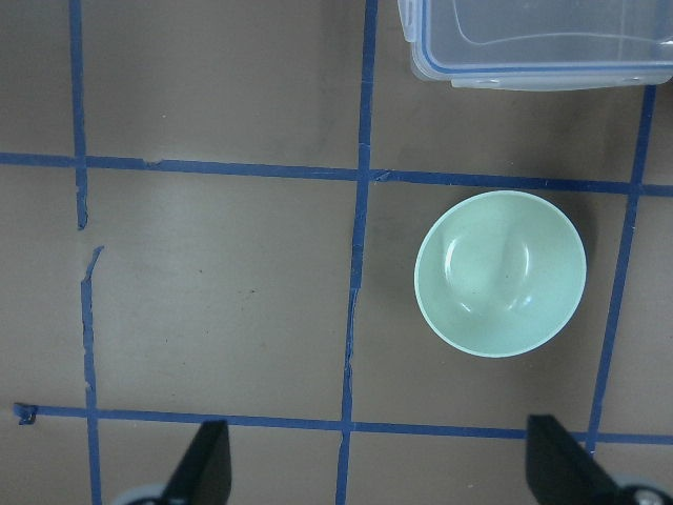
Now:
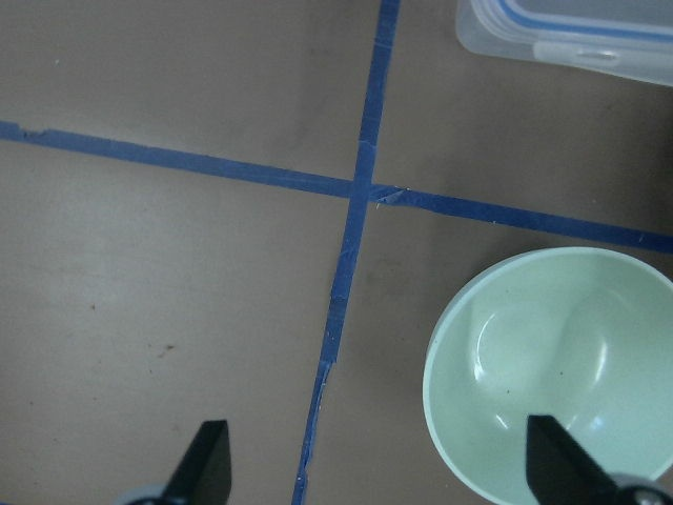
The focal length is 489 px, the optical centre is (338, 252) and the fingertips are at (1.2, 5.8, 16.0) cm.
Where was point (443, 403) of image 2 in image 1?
[431, 302]
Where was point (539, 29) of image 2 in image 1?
[452, 73]
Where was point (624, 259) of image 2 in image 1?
[527, 196]
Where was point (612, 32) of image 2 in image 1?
[495, 69]
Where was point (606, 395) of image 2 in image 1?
[532, 284]
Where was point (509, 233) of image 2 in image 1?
[461, 190]
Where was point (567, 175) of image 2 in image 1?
[493, 149]
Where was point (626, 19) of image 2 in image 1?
[500, 62]
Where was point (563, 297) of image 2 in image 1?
[499, 225]
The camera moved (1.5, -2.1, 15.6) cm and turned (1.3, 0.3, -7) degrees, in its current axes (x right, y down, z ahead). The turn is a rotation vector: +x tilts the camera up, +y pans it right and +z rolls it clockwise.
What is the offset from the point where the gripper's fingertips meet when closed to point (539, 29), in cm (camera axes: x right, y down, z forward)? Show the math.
Same point in image 1: (452, 73)
Lens distortion: small
Corrected for the turn = (452, 73) rotated by (-1.3, -0.3, 7) degrees = (469, 101)
Disparity in y = 101 - 29 = 72 px
Pixels from centre = 101 - 252 = -151 px
Depth = (focal length × move down - pixels from centre × move ahead) / disparity = (489 × (-2.1) - (-151) × 15.6) / 72 = (-1026.9 - (-2355.6)) / 72 = 1328.7 / 72 = 18.5 cm
Right of the camera = (x - centre x) × depth / focal length = (539 - 338) × 18.5 / 489 = 7.6 cm
Down from the camera = (y - centre y) × depth / focal length = (29 - 252) × 18.5 / 489 = -8.4 cm
Offset = (right, down, depth) - fingertips = (7.6, -8.4, 18.5) - (1.2, 5.8, 16.0) = (6.4, -14.2, 2.5) cm
Is that point where the fingertips would close? no
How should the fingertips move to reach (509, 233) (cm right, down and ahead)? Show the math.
Same point in image 1: (461, 190)
Lens distortion: small
Corrected for the turn = (461, 190) rotated by (-1.3, -0.3, 7) degrees = (464, 217)
Disparity in x = 464 - 509 = -45 px
Pixels from centre = 464 - 338 = 126 px
Depth = (focal length × move right - pixels from centre × move ahead) / disparity = (489 × 1.5 - 126 × 15.6) / (-45) = (733.5 - 1965.6) / (-45) = -1232.1 / (-45) = 27.4 cm
Right of the camera = (x - centre x) × depth / focal length = (509 - 338) × 27.4 / 489 = 9.6 cm
Down from the camera = (y - centre y) × depth / focal length = (233 - 252) × 27.4 / 489 = -1.1 cm
Offset = (right, down, depth) - fingertips = (9.6, -1.1, 27.4) - (1.2, 5.8, 16.0) = (8.4, -6.9, 11.4) cm
Is that point where the fingertips would close? no
